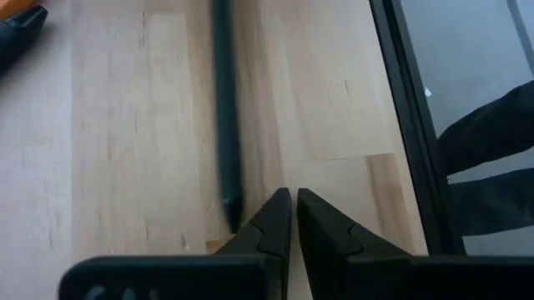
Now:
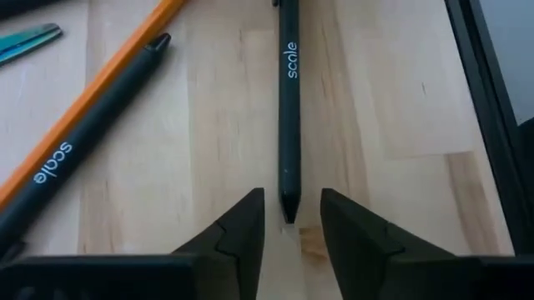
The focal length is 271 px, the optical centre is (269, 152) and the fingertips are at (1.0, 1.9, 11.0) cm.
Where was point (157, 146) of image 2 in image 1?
[23, 146]
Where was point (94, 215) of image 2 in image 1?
out of view
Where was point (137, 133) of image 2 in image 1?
out of view
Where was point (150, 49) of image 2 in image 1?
[14, 25]
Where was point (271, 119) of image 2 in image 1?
[178, 115]
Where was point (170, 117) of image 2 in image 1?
[44, 111]
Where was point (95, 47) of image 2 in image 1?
out of view
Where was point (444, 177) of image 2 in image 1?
[364, 180]
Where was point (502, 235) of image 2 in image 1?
[418, 236]
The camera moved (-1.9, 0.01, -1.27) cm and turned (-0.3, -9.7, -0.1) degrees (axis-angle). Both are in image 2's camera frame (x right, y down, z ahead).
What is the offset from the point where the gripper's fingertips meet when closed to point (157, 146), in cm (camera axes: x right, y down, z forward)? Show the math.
Same point in image 1: (23, 146)
Lens distortion: small
With the camera's turn undone = (23, 146) rotated by (0.3, 9.7, 0.1) degrees = (96, 145)
Parallax in x = 96 − 157 = -61 px
Pixels from centre = 96 − 269 = -173 px
Depth = (focal length × move right − pixels from centre × move ahead) / parallax = (271 × (-1.9) − (-173) × (-1.27)) / (-61) = (-514.9 − 219.71) / (-61) = -734.61 / (-61) = 12.0 cm
Right of the camera = (x − centre x) × depth / focal length = (157 − 269) × 12.0 / 271 = -5.0 cm
Down from the camera = (y − centre y) × depth / focal length = (146 − 152) × 12.0 / 271 = -0.3 cm
From the fingertips = (right, down, depth) − fingertips = (-5.0, -0.3, 12.0) − (1.0, 1.9, 11.0) = (-6.0, -2.2, 1.0) cm
If I closed now, would that point be between the fingertips? no
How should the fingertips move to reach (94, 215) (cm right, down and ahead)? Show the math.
Same point in image 1: out of view, so can't triangulate
Depth by eye ≈ 11.0 cm
Right of the camera = (x − centre x) × depth / focal length = (94 − 269) × 11.0 / 271 = -7.1 cm
Down from the camera = (y − centre y) × depth / focal length = (215 − 152) × 11.0 / 271 = 2.6 cm
From the fingertips = (right, down, depth) − fingertips = (-7.1, 2.6, 11.0) − (1.0, 1.9, 11.0) = (-8.1, 0.7, 0.0) cm
If I closed now, would that point be between the fingertips? no
